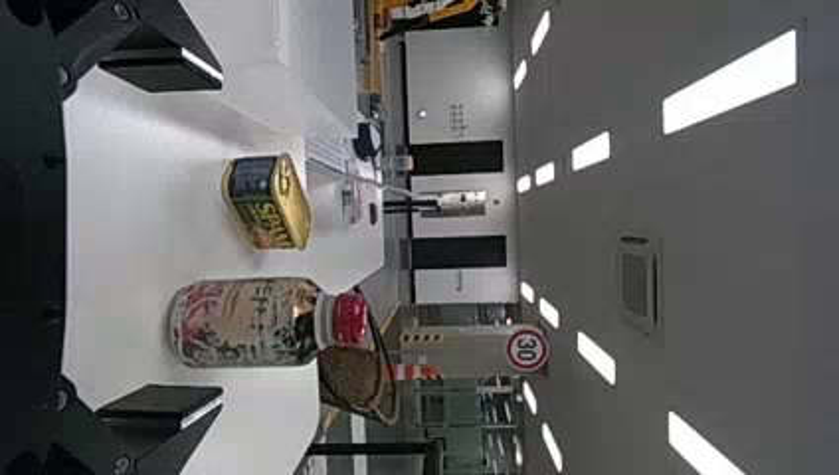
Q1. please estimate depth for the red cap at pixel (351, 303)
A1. 12 in

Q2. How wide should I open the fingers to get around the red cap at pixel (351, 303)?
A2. 1 in

